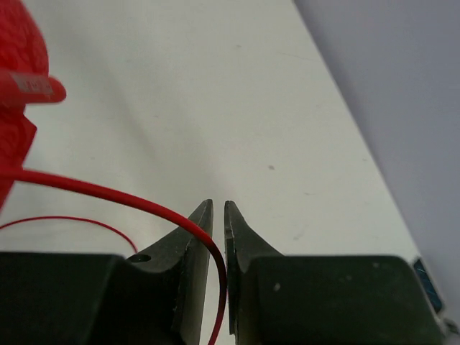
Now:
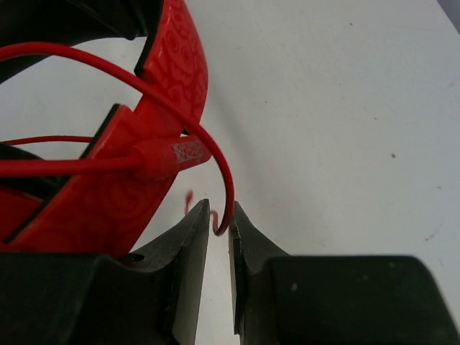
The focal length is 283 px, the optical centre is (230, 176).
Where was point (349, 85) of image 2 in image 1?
[236, 103]
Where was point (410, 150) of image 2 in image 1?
[286, 163]
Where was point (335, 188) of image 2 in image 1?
[221, 199]
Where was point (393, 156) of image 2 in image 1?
[272, 168]
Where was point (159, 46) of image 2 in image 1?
moved
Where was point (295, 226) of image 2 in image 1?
hidden
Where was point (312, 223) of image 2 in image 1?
hidden
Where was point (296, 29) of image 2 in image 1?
[188, 45]
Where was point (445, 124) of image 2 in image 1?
[313, 140]
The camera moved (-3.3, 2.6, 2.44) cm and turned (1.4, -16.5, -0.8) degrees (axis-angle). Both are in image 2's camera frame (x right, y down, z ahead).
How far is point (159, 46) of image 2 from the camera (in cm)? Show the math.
Match in image 1: it moved, so can't triangulate
Depth ≈ 9.6 cm
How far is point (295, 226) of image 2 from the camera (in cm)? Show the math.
Match in image 1: hidden, so can't triangulate
Depth ≈ 33.0 cm
